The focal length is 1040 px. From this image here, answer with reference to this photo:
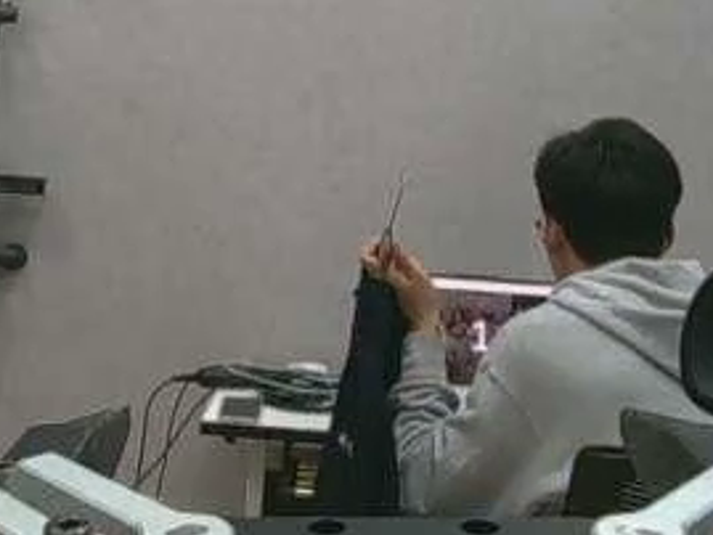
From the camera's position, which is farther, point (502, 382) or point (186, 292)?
point (186, 292)

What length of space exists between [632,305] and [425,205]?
1.068 metres

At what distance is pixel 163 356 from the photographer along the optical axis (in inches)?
91.01

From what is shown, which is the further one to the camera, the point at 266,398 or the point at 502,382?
the point at 266,398

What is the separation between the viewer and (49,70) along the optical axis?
2.252m

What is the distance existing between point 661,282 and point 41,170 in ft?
4.848

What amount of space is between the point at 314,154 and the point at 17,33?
2.334ft

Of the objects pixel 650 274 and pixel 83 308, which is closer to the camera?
pixel 650 274

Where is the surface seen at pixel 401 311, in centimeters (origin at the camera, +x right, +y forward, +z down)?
(6.1, 142.9, 5.7)

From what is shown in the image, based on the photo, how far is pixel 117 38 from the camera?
2.250 m

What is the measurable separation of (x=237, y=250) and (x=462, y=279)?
1.664 ft

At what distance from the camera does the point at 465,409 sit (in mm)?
1329

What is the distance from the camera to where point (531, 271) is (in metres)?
2.305

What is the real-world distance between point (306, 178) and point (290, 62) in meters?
0.260

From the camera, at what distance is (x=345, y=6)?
225.7cm

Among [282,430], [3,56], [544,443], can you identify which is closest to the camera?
[544,443]

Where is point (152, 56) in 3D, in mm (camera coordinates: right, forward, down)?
(-451, 2256, -468)

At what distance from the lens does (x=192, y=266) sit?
2297 millimetres

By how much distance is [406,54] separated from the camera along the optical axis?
226.9 centimetres

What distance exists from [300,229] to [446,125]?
0.394 metres

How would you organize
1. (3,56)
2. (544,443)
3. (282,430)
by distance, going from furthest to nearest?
(3,56) → (282,430) → (544,443)

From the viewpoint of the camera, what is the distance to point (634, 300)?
1.259 metres

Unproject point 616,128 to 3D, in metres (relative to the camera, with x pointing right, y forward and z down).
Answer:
(0.354, 1.416, -0.192)
